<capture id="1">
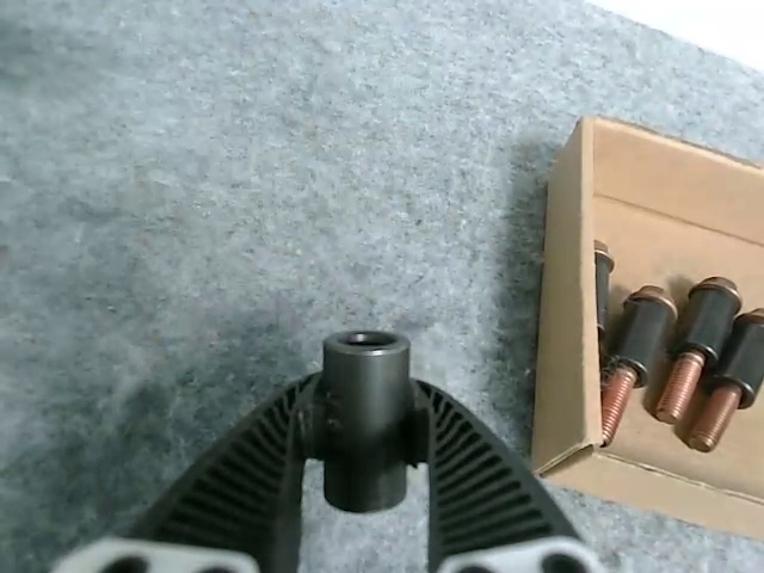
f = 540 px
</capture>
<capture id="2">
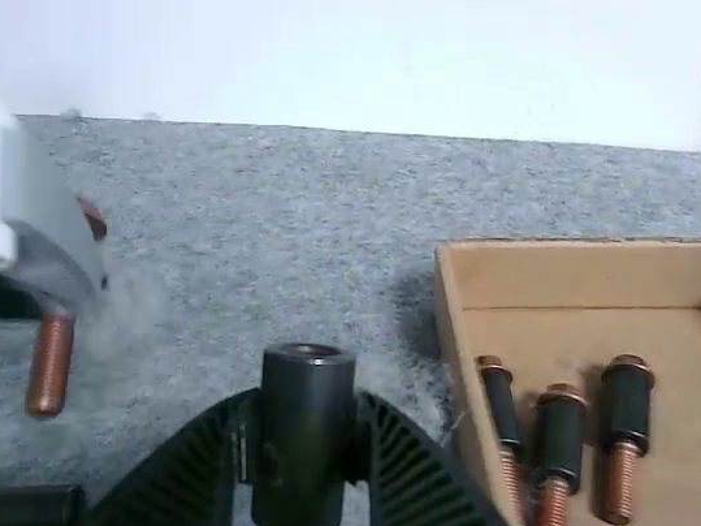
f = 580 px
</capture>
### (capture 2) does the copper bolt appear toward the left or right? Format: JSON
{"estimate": "left"}

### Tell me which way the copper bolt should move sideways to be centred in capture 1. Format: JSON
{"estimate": "left"}

